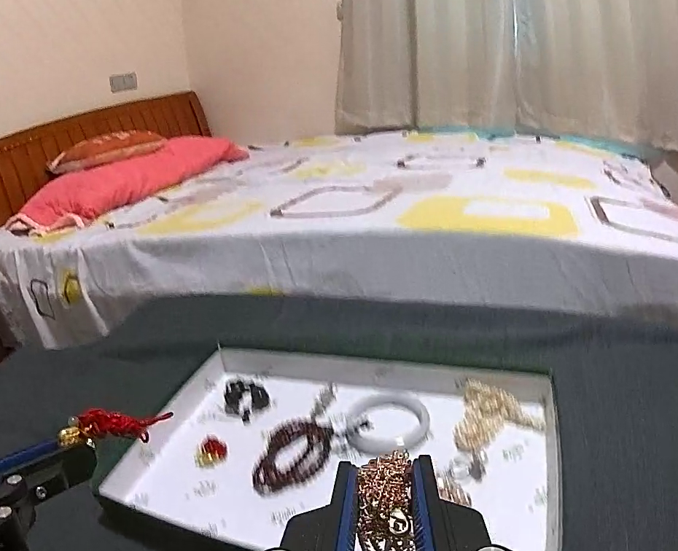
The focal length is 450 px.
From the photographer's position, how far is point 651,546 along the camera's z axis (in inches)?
7.80

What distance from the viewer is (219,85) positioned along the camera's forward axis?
2211mm

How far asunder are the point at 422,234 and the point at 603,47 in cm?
150.3

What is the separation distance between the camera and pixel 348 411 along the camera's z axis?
375 mm

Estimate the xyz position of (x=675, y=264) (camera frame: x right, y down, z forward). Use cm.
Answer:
(41.6, -3.5, 44.7)

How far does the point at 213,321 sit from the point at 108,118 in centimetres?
164.4

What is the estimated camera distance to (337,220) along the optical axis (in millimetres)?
699

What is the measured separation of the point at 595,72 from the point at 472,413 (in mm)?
1709

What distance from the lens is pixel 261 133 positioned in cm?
223.6

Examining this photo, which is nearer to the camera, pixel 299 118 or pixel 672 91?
pixel 672 91

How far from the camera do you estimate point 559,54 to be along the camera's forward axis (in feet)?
4.855

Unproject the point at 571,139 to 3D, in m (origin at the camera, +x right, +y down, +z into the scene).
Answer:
(0.917, -0.600, 1.602)

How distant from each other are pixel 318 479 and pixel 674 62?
77.73 inches

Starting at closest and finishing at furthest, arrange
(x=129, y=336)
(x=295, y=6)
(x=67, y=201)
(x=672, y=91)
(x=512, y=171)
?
(x=129, y=336) → (x=512, y=171) → (x=67, y=201) → (x=672, y=91) → (x=295, y=6)

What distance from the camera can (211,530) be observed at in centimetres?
27.0

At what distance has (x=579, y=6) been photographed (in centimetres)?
136.5

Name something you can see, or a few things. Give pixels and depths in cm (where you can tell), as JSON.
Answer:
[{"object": "bed", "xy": [416, 219], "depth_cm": 64.7}, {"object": "dark bead bracelet", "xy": [245, 395]}, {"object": "pink pillow", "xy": [125, 178], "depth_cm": 132.0}, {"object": "small red-gold ornament", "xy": [210, 450], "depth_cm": 33.7}, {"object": "red knotted charm", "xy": [110, 426], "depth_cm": 18.3}, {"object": "cream pearl strand", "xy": [493, 412]}]

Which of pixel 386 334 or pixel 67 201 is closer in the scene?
pixel 386 334
